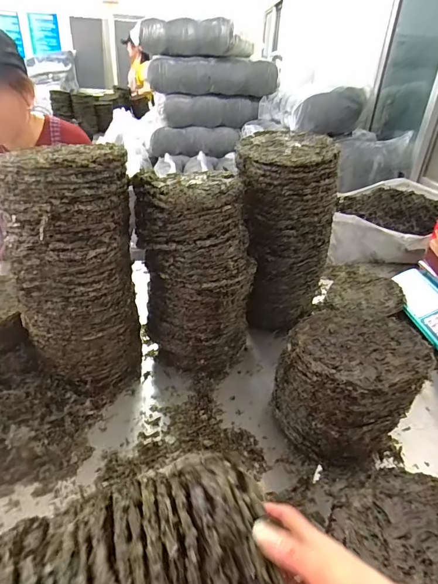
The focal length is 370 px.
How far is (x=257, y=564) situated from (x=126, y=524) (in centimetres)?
11.8

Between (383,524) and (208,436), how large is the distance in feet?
0.98

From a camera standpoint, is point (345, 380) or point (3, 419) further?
point (3, 419)

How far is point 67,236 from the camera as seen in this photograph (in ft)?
1.83

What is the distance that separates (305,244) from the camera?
30.38 inches

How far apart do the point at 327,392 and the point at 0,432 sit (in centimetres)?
51.8

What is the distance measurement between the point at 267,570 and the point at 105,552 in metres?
0.14

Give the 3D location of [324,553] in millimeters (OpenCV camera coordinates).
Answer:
(92, 229, 322)

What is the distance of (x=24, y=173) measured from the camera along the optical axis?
1.722 feet

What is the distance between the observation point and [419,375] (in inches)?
20.01

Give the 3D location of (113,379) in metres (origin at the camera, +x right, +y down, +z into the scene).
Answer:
(-0.208, 0.173, 0.726)

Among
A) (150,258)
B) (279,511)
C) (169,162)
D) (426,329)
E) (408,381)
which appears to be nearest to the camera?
(279,511)

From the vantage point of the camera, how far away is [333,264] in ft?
4.55

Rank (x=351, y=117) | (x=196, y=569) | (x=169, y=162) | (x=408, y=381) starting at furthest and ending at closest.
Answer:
(x=169, y=162)
(x=351, y=117)
(x=408, y=381)
(x=196, y=569)

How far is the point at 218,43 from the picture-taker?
97.56 inches

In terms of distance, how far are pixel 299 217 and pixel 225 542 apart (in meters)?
0.58

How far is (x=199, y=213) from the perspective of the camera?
61.9cm

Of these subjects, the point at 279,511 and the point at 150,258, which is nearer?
the point at 279,511

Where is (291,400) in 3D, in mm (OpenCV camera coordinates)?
(119, 177, 601)

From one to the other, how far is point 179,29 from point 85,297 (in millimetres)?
2516

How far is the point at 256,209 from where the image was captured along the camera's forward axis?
747 mm

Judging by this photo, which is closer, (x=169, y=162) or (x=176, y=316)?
(x=176, y=316)

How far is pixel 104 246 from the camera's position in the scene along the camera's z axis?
593mm
